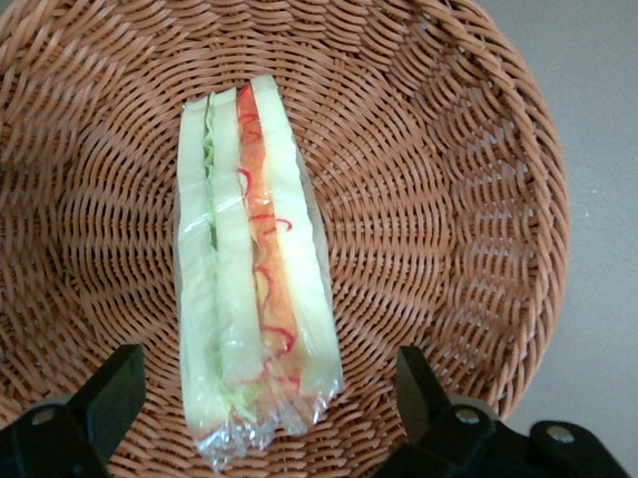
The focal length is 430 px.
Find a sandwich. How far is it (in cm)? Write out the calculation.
Pixel: (248, 277)
Opposite edges: (176, 280), (327, 261)
Apparent span = √((327 − 176)² + (280 − 261)²) = 152 px
True span ≈ 5.4 cm
Depth = focal length × true span / apparent span = 430 × 5.4 / 152 = 15.3 cm
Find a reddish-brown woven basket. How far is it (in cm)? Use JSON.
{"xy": [459, 176], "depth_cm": 22.5}
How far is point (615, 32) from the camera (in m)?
0.240
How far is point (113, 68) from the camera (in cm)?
21.7
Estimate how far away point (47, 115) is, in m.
0.210
